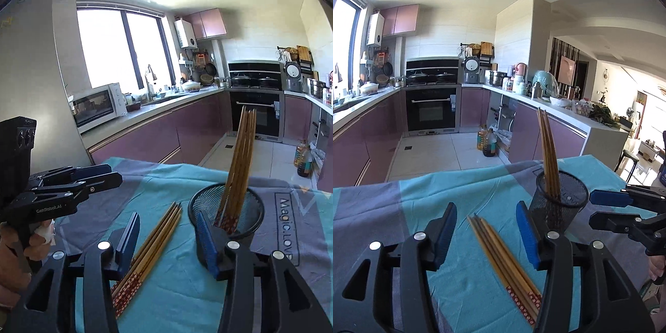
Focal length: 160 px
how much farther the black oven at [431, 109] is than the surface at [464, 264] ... 188.9 centimeters
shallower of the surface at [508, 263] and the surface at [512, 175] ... the surface at [508, 263]
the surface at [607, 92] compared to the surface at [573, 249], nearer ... the surface at [573, 249]
